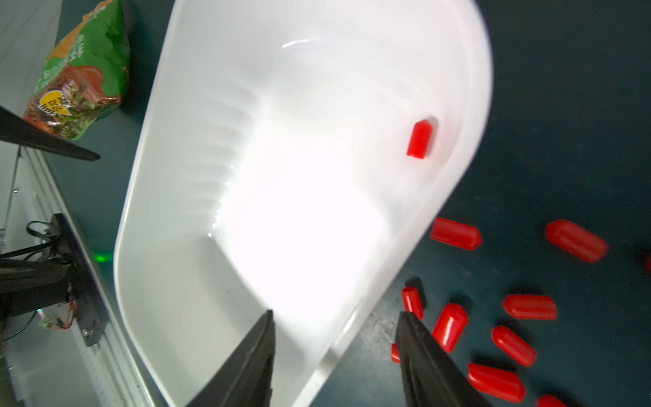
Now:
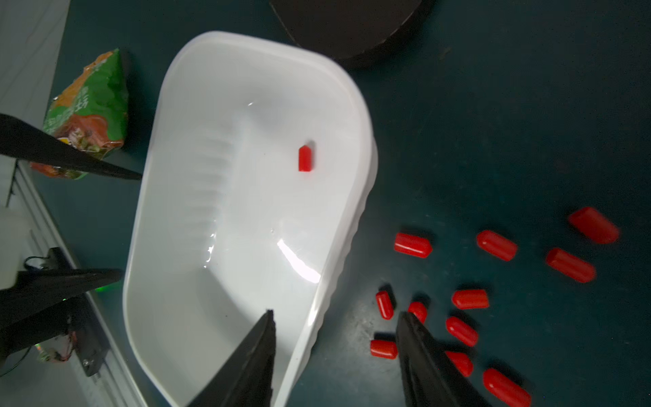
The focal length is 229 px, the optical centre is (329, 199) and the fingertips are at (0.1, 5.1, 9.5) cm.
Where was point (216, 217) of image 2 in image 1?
[227, 179]
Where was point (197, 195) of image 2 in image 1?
[206, 151]
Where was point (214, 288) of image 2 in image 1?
[218, 260]
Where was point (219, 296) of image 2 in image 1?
[224, 270]
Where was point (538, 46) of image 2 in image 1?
out of view
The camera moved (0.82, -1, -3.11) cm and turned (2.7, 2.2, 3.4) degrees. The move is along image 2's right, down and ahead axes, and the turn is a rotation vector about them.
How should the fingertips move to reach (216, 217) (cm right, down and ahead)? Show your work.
Match in image 1: (227, 179)
Lens distortion: small, but non-square pixels can throw off triangulation
Estimated depth ≈ 23.9 cm
Right of the camera ≈ -11.9 cm
Down from the camera ≈ 1.7 cm
From the fingertips = (right, down, depth) - fingertips = (-11.9, 1.7, 23.9) - (0.1, 5.1, 9.5) = (-12.0, -3.4, 14.4) cm
Between the fingers? no
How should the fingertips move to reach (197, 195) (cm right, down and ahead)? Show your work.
Match in image 1: (206, 151)
Lens distortion: small, but non-square pixels can throw off triangulation
Estimated depth ≈ 22.2 cm
Right of the camera = (x - centre x) × depth / focal length = (197 - 329) × 22.2 / 229 = -12.8 cm
Down from the camera = (y - centre y) × depth / focal length = (195 - 199) × 22.2 / 229 = -0.4 cm
From the fingertips = (right, down, depth) - fingertips = (-12.8, -0.4, 22.2) - (0.1, 5.1, 9.5) = (-12.9, -5.5, 12.7) cm
Between the fingers? no
